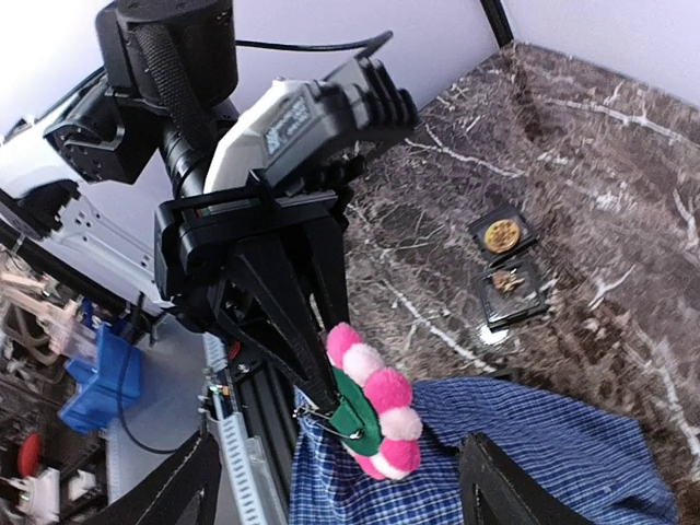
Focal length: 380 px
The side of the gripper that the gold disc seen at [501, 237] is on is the right.
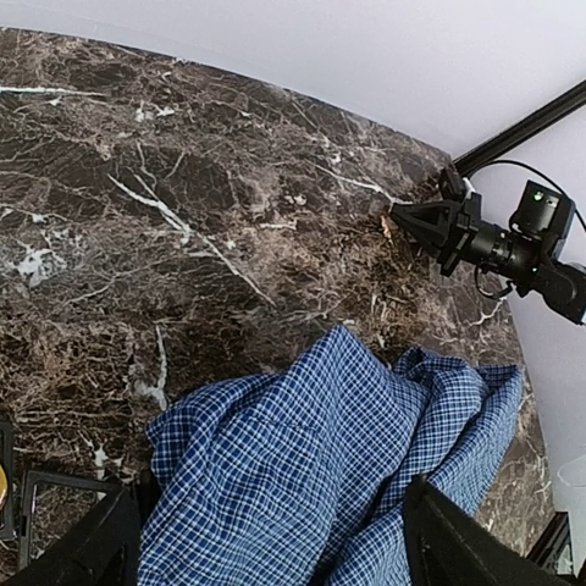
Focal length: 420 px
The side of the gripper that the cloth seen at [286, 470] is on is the right.
